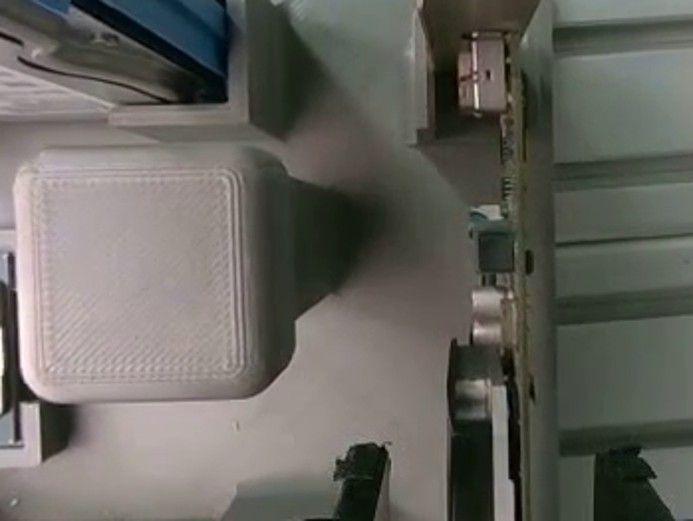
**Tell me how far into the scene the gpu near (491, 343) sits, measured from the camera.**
approximately 15.3 centimeters

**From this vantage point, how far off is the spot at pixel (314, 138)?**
approximately 22.8 centimeters

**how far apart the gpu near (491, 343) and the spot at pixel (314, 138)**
approximately 9.8 centimeters

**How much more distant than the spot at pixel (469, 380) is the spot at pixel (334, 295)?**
approximately 7.5 centimeters

